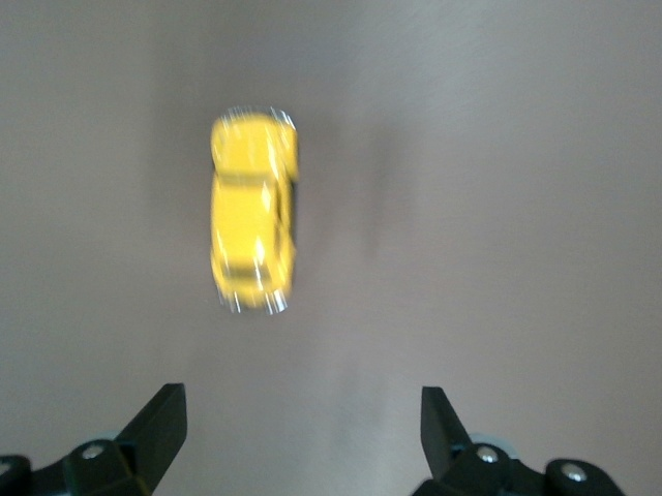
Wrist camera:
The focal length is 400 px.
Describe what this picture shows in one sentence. A small yellow toy car, slightly blurred, sits on a plain grey surface, with two black gripper fingers reaching in from the bottom of the view.
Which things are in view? A yellow toy car, a plain grey surface and two black gripper fingers with metal screws are in view.
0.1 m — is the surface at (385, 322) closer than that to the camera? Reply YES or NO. NO
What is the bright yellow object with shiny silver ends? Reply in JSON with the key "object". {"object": "toy car"}
